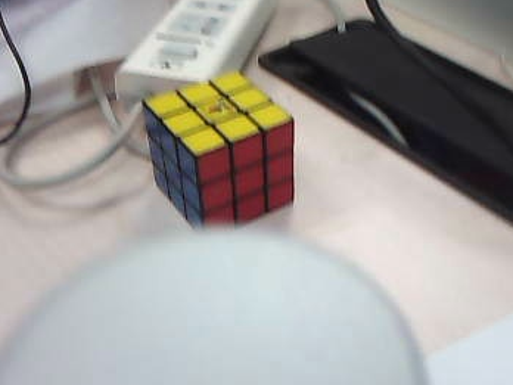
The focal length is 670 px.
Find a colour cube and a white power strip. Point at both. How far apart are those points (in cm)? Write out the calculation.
Colour cube: at (221, 137), depth ≈ 32.4 cm
White power strip: at (205, 40), depth ≈ 42.9 cm
Offset in the image plane ≈ 7.5 cm
Depth offset = 42.9 - 32.4 = 10.5 cm
Total distance = √(offset in the image plane² + depth offset²) = √(7.5² + 10.5²) = 12.9 cm
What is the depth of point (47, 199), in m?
0.373
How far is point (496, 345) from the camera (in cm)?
30.4
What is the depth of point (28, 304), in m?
0.316
